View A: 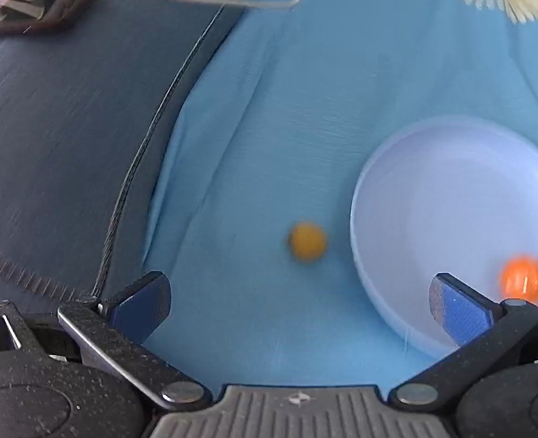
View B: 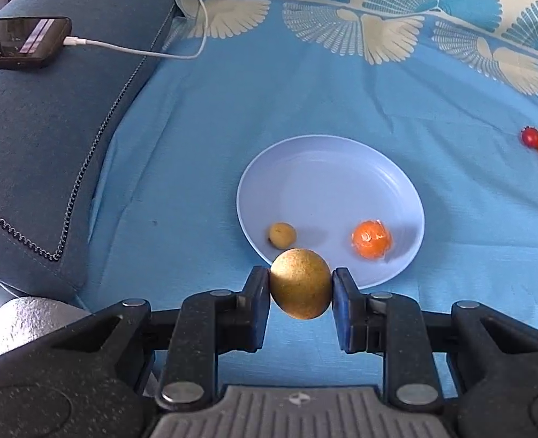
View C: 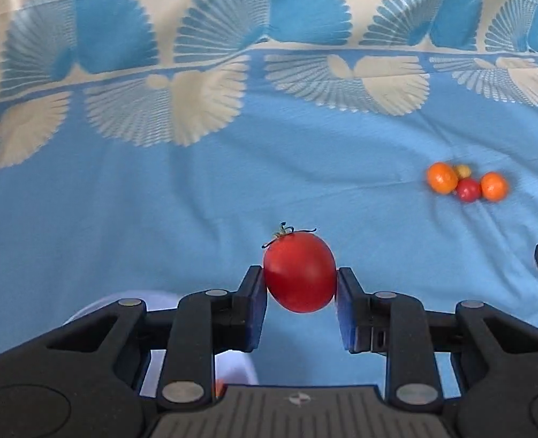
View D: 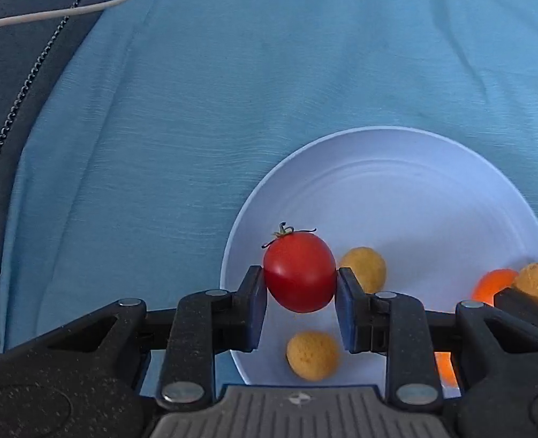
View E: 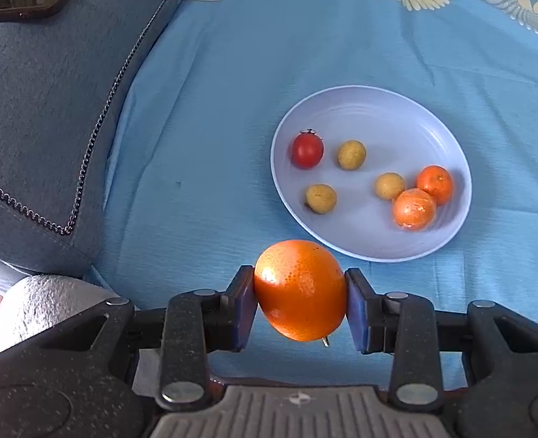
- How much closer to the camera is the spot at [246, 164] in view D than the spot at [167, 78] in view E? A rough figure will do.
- 0.16 m
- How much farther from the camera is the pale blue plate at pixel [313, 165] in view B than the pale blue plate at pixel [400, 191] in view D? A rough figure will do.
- 0.21 m
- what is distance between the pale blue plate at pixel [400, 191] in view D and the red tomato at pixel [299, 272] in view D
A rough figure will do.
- 0.12 m
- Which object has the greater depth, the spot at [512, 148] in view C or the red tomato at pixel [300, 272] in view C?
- The spot at [512, 148] in view C
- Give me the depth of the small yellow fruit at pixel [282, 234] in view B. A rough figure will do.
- 0.37 m
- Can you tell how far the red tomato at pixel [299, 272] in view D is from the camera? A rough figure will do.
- 0.14 m
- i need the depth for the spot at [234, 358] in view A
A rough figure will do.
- 0.27 m
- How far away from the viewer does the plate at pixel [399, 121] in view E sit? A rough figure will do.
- 0.39 m
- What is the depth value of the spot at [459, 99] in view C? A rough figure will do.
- 0.54 m
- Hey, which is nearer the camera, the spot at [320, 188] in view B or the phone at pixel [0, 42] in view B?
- The phone at pixel [0, 42] in view B
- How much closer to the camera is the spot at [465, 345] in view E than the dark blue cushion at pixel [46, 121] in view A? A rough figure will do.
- 0.13 m
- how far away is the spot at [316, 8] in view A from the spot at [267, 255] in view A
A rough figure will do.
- 0.29 m
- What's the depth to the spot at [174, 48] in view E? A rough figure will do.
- 0.43 m
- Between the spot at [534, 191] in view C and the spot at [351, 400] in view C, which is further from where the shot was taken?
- The spot at [534, 191] in view C
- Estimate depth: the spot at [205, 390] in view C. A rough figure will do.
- 0.07 m
